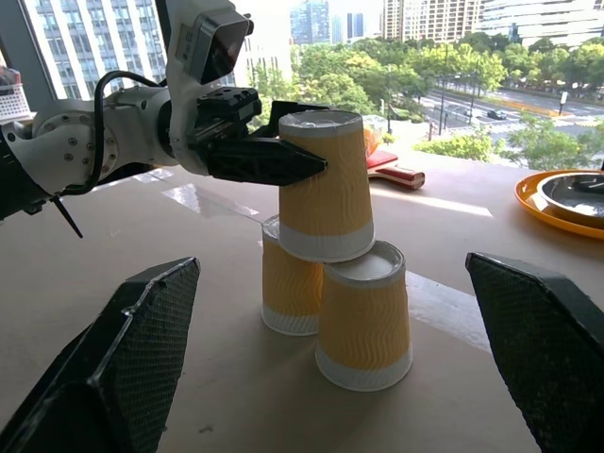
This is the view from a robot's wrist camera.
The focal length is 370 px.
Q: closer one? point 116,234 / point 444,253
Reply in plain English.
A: It's point 444,253.
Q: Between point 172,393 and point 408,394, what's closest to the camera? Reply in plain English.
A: Looks like point 172,393.
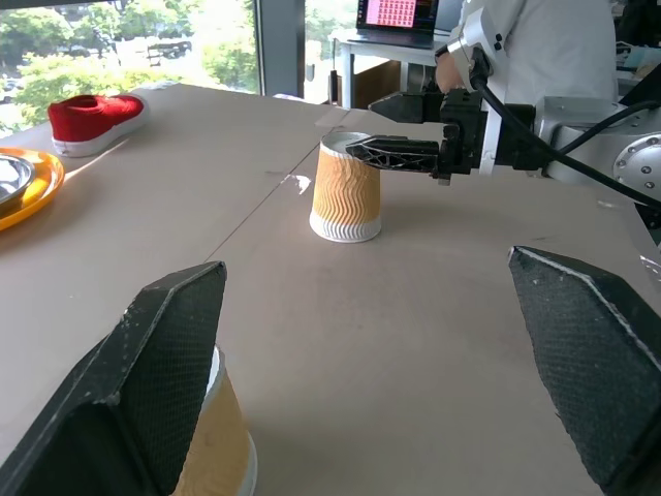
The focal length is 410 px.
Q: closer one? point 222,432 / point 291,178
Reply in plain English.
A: It's point 222,432.
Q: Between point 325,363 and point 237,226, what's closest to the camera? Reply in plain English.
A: Looks like point 325,363.
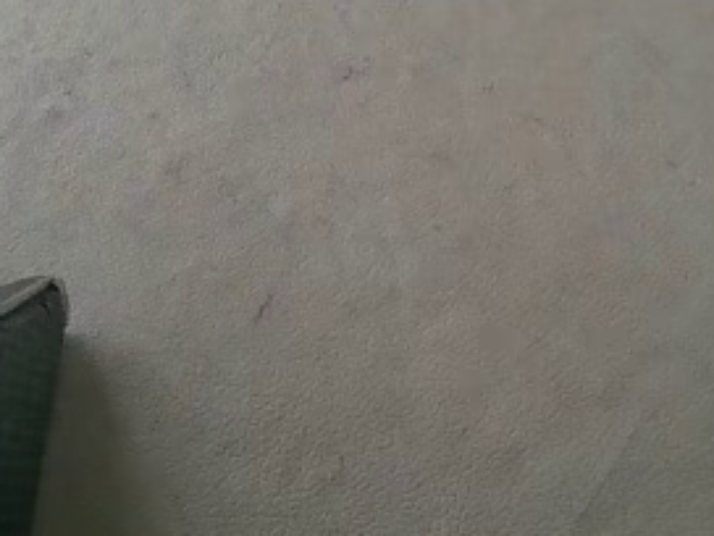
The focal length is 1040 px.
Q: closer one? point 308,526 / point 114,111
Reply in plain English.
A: It's point 308,526.
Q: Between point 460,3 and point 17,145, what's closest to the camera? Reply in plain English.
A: Looks like point 17,145.
